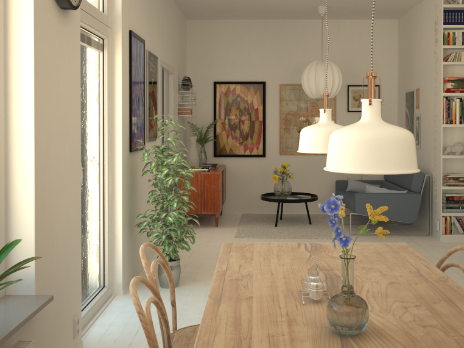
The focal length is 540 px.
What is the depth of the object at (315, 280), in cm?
179.7
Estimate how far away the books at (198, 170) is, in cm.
699.7
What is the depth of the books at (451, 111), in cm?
627.2
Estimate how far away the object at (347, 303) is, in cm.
150.0
